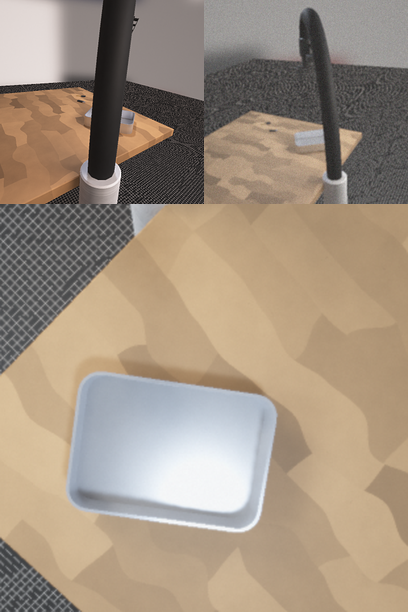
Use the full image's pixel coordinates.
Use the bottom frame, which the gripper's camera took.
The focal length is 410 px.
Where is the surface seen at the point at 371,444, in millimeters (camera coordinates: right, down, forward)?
(169, 38, 432)

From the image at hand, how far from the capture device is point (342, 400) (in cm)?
42.7

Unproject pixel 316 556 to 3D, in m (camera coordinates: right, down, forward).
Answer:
(0.116, 0.155, 0.430)

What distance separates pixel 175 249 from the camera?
1.324ft

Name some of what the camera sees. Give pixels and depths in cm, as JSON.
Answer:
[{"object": "tray", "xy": [170, 451], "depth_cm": 40.6}]

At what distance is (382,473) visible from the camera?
1.427 feet

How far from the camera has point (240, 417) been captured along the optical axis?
0.413 m

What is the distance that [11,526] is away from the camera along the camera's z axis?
393mm

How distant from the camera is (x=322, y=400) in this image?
0.425 meters

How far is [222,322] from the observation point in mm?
411

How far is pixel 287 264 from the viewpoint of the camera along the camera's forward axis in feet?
1.366
